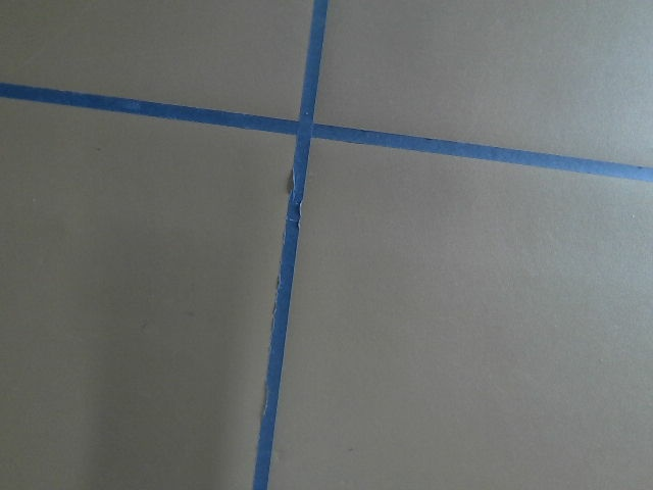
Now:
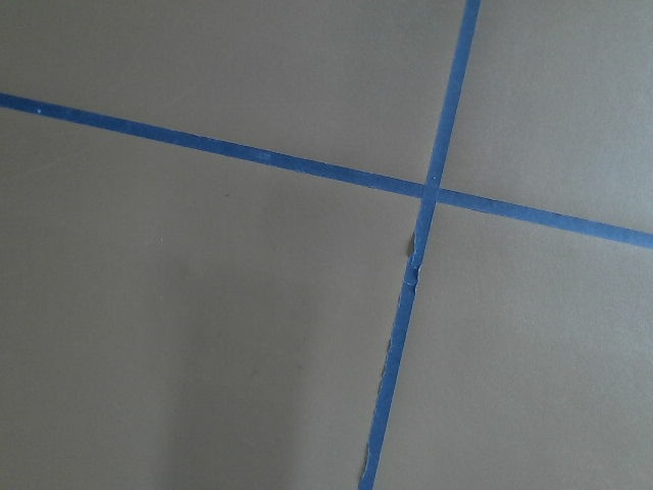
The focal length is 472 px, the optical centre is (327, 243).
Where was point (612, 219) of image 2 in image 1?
[480, 139]
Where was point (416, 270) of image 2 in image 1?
[298, 205]
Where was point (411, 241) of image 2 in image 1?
[290, 178]
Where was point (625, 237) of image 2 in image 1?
[494, 155]
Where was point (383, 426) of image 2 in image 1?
[280, 362]
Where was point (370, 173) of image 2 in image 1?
[243, 113]
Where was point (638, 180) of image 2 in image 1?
[500, 99]
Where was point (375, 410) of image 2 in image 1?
[271, 348]
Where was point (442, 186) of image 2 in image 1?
[315, 121]
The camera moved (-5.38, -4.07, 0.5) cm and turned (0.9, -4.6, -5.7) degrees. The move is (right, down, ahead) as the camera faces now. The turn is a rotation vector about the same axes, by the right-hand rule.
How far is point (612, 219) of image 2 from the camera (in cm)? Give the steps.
Match in image 1: (480, 139)
Lens distortion: small
Without the rotation = (480, 139) rotated by (-0.9, 4.6, 5.7) degrees = (532, 162)
Shift in x = 532 - 612 = -80 px
Pixels from centre = 532 - 327 = 205 px
Depth = (focal length * move right - pixels from centre * move ahead) / shift = (472 * (-5.38) - 205 * 0.5) / (-80) = (-2539.36 - 102.5) / (-80) = -2641.86 / (-80) = 33.0 cm
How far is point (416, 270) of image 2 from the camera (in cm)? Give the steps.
Match in image 1: (298, 205)
Lens distortion: small
Without the rotation = (298, 205) rotated by (-0.9, 4.6, 5.7) degrees = (339, 212)
Shift in x = 339 - 416 = -77 px
Pixels from centre = 339 - 327 = 12 px
Depth = (focal length * move right - pixels from centre * move ahead) / shift = (472 * (-5.38) - 12 * 0.5) / (-77) = (-2539.36 - 6) / (-77) = -2545.36 / (-77) = 33.1 cm
